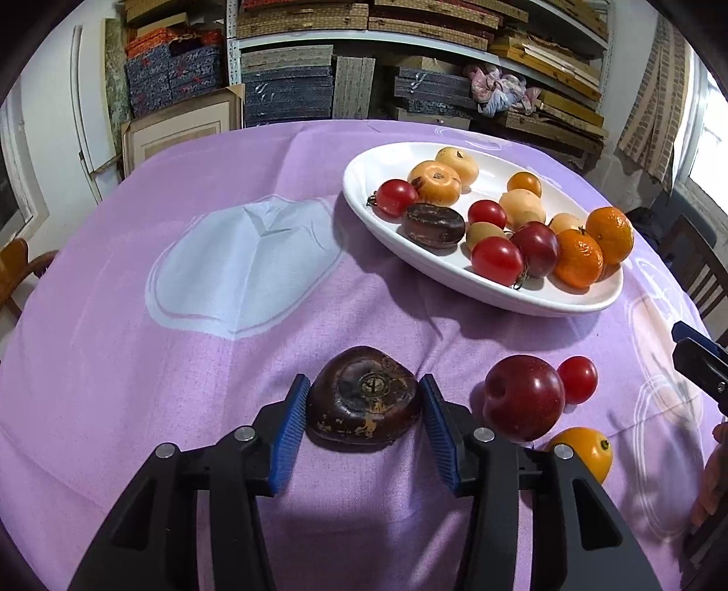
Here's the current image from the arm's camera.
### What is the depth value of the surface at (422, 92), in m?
About 0.938 metres

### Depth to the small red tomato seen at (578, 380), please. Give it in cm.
About 11.5 centimetres

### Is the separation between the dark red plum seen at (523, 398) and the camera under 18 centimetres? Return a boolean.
True

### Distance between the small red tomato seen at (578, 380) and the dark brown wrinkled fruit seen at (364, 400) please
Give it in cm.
About 11.6 centimetres

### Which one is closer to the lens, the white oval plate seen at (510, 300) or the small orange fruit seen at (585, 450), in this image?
The small orange fruit

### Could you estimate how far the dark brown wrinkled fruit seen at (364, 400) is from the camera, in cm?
About 10.6 centimetres

